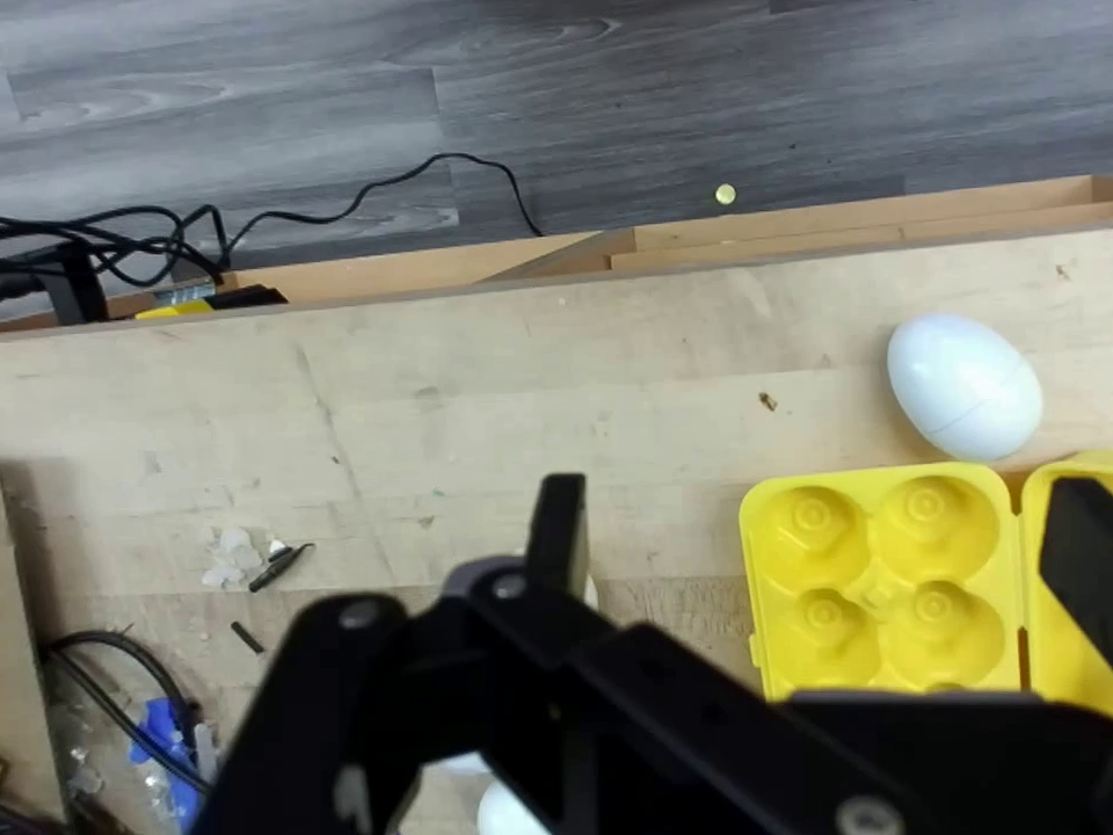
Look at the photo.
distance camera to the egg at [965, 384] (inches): 12
